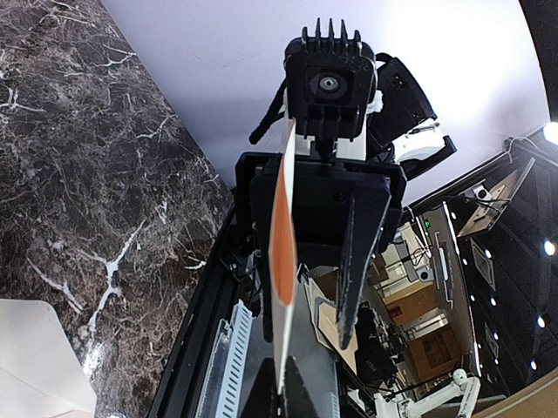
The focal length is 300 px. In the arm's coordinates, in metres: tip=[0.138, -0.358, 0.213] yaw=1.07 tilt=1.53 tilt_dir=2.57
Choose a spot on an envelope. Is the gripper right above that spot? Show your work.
Envelope: at (44, 380)
Going straight down, the gripper lands at: (49, 409)
Error right in the image: about -0.014 m
Error up in the image: about 0.019 m
Image right, in the arm's axes = (cos(yaw), sin(yaw)) = (cos(1.07), sin(1.07)) = (0.480, 0.877)
Image up, in the arm's axes = (-sin(yaw), cos(yaw)) = (-0.877, 0.480)
Move = error right * image right + error up * image up = -0.014 * (0.480, 0.877) + 0.019 * (-0.877, 0.480) = (-0.023, -0.003) m
Target = tip + move = (0.138, -0.358) + (-0.023, -0.003) = (0.115, -0.361) m
Distance to move = sqrt((-0.023)^2 + (-0.003)^2) = 0.023 m
Lined up (within 0.02 m)? 0.023 >= 0.02, so no
